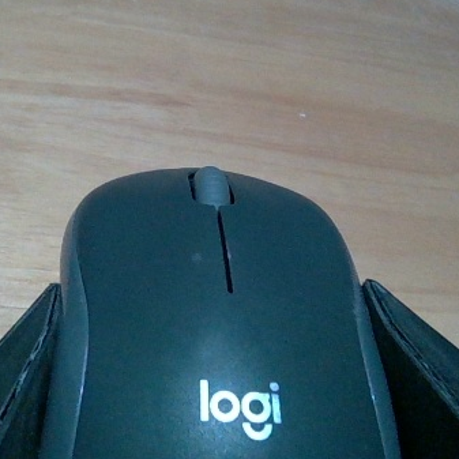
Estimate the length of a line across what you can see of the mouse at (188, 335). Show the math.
Actual size ~ 5.1 cm
Opposite edges: (57, 335), (372, 335)
Size in the image = 372 - 57 = 315 px
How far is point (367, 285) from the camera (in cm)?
9.9
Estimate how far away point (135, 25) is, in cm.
27.9
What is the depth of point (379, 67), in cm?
29.9
